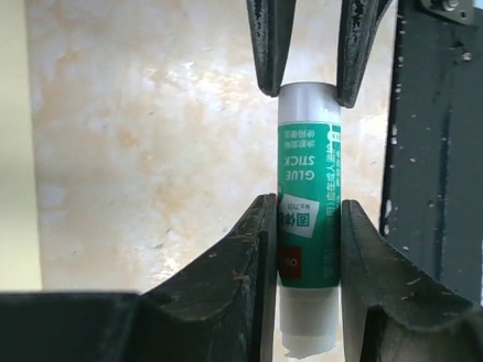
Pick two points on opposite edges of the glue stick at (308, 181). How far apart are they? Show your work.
Physical size ≈ 7.8 cm
Edge pixels: (307, 356), (309, 83)
Size in the image = sqrt((309 - 307)^2 + (356 - 83)^2) = 273 px
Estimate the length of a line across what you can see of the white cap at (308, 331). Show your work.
Physical size ≈ 2.0 cm
Edge pixels: (308, 289), (308, 355)
Size in the image = 355 - 289 = 66 px
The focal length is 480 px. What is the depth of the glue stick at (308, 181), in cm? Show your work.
Depth = focal length * physical size / size in the image = 480 * 7.8 / 273 = 13.7 cm
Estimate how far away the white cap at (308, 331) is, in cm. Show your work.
Depth = focal length * physical size / size in the image = 480 * 2.0 / 66 = 14.5 cm
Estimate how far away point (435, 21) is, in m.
0.453
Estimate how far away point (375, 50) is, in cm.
41.7
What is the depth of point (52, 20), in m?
0.290
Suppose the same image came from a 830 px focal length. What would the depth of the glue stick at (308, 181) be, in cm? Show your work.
Depth = focal length * physical size / size in the image = 830 * 7.8 / 273 = 23.7 cm
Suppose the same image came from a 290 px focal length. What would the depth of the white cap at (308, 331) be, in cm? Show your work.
Depth = focal length * physical size / size in the image = 290 * 2.0 / 66 = 8.8 cm
